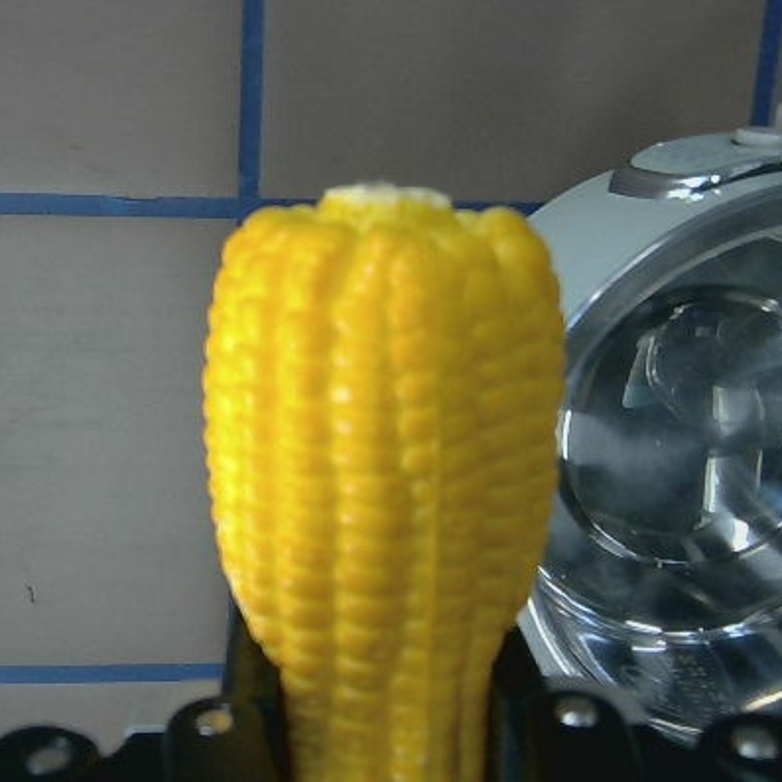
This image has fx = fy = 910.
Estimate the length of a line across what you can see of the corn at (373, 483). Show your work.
Real size: about 4.8 cm
Endpoints: (211, 483), (554, 483)
Size in the image = 554 - 211 = 343 px
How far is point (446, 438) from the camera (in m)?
0.114
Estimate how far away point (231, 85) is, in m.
0.411
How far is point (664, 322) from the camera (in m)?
0.410
